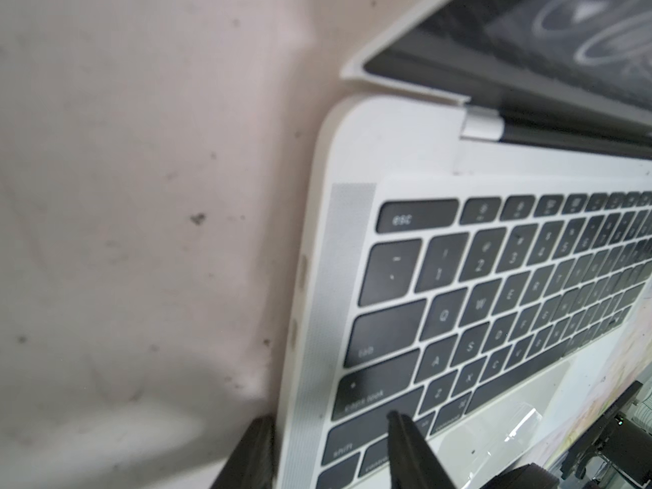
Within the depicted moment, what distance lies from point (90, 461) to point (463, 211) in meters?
0.095

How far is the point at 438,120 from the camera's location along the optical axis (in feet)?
0.215

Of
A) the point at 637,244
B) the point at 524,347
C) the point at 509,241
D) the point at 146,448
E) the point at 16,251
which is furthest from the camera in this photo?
the point at 637,244

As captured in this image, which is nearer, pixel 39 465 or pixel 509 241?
pixel 39 465

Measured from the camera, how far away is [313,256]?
6.4 cm

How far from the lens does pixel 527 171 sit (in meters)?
0.091

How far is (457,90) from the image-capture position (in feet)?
0.222

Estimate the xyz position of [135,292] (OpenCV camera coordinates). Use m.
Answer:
(-0.032, 0.008, 0.058)

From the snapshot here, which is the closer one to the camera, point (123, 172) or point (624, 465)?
point (123, 172)

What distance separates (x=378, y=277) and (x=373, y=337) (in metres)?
0.017

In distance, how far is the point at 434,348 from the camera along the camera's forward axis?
10.6 centimetres

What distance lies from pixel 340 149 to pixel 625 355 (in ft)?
1.602

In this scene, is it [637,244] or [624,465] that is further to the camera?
[624,465]

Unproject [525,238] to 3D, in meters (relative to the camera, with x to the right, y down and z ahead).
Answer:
(0.064, -0.002, 0.108)

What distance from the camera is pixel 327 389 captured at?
3.27 inches

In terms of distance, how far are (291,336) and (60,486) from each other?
5.1cm

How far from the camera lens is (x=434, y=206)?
0.076 m

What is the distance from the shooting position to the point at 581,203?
0.392 feet

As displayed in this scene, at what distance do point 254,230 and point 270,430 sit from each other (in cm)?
5.4

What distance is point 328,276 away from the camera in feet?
0.222

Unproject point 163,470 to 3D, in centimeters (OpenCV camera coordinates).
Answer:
(-3.7, 4.8, 7.8)

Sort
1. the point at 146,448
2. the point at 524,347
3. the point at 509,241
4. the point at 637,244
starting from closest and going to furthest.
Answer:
the point at 146,448, the point at 509,241, the point at 524,347, the point at 637,244

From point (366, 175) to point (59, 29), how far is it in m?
0.046
